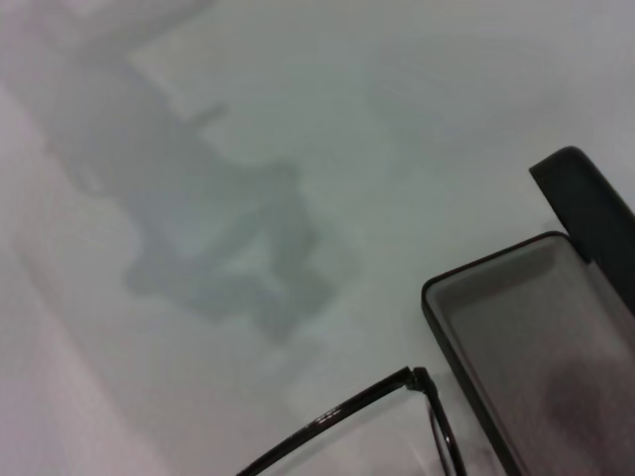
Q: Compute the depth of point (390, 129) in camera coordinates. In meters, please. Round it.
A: Maybe 0.33m.
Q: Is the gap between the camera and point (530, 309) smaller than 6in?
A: no
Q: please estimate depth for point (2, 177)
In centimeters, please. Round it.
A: Somewhere near 33cm.
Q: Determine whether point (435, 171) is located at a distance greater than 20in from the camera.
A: no
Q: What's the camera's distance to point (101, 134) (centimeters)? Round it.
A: Somewhere near 34cm.
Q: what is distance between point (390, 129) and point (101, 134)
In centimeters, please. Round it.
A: Best guess: 16cm.
